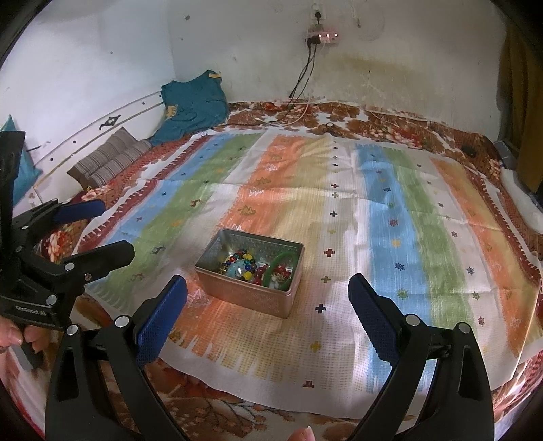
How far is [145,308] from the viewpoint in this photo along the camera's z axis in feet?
0.247

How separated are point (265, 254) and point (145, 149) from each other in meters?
0.850

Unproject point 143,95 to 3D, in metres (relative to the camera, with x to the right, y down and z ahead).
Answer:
(-0.763, -0.752, 0.900)

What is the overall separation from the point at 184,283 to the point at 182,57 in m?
1.568

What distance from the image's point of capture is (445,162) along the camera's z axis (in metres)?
0.624

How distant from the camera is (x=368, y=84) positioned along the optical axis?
837 millimetres

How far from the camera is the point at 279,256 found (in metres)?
0.335

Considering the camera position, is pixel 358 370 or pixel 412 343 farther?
pixel 358 370

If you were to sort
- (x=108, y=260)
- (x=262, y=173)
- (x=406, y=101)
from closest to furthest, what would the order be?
1. (x=108, y=260)
2. (x=262, y=173)
3. (x=406, y=101)

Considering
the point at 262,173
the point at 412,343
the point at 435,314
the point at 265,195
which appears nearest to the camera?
the point at 412,343

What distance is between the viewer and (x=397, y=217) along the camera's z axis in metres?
0.417

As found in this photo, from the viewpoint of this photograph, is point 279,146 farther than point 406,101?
No

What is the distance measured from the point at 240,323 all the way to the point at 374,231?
0.316m

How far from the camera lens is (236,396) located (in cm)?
17.7

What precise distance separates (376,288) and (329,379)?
0.558ft

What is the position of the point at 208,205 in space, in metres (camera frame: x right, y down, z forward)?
(-0.152, -0.040, 0.488)

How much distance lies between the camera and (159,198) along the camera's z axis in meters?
0.535

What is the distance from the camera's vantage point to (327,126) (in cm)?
85.4

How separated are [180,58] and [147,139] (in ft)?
2.432

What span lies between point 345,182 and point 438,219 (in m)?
0.275

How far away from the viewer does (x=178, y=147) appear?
82.1 cm

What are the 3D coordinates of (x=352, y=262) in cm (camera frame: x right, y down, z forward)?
(14.0, 7.1, 33.9)

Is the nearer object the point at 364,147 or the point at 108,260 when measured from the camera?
the point at 108,260
